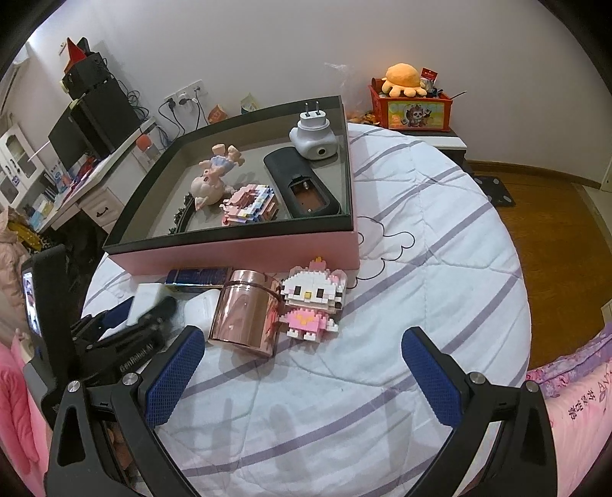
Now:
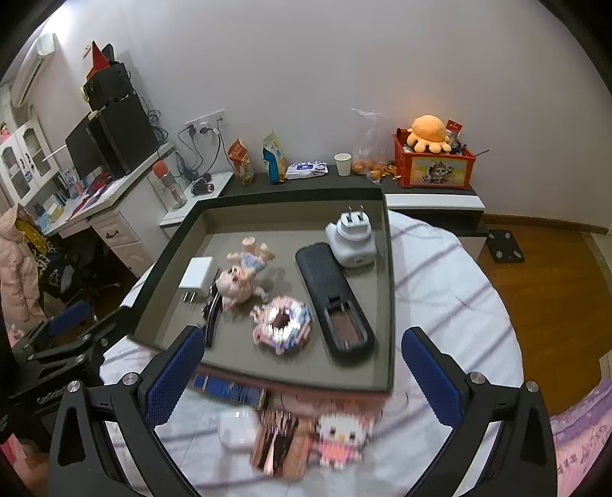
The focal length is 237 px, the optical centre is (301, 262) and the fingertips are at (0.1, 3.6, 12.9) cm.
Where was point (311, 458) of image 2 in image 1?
[281, 338]
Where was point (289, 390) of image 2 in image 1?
[252, 254]
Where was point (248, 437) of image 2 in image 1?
[211, 314]
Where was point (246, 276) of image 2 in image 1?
[215, 170]
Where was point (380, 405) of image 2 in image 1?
[352, 267]
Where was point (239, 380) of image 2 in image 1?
[207, 266]
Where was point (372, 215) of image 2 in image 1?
[334, 122]
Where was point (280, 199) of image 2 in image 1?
[249, 121]
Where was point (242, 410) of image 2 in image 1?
[208, 292]
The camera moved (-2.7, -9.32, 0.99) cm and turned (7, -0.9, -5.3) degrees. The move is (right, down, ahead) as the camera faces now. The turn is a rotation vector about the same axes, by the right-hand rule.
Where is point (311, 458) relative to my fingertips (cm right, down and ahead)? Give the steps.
Match in image 1: (281, 338)
Lens distortion: too large to triangulate
Estimated depth ≈ 15.0 cm
Right of the camera ≈ 0.8 cm
Down from the camera ≈ 16.8 cm
Offset = (right, down, depth) - fingertips = (0.8, 16.8, 15.0) - (0.1, 3.6, 12.9) = (0.7, 13.2, 2.1) cm
Between the fingers? no
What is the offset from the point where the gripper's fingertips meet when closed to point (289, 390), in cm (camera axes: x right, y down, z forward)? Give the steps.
Match in image 1: (252, 254)
Lens distortion: too large to triangulate
Estimated depth ≈ 16.5 cm
Right of the camera ≈ -1.0 cm
Down from the camera ≈ 10.0 cm
Offset = (right, down, depth) - fingertips = (-1.0, 10.0, 16.5) - (0.1, 3.6, 12.9) = (-1.1, 6.4, 3.6) cm
Between the fingers? no
